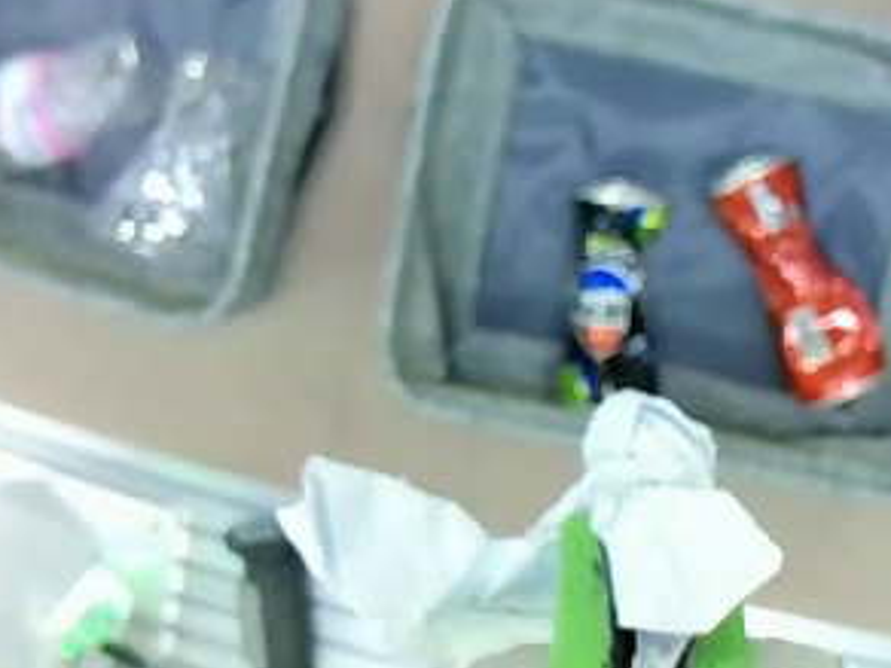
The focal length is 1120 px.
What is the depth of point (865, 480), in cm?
54.0
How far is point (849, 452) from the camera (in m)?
0.565
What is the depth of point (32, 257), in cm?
57.1
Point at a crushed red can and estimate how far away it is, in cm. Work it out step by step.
Location: (825, 324)
Opposite edges: (751, 156), (853, 398)
Size in the image = √((853 - 751)² + (398 - 156)²) = 263 px
Physical size ≈ 13.1 cm
Depth = focal length × physical size / size in the image = 1120 × 13.1 / 263 = 55.8 cm
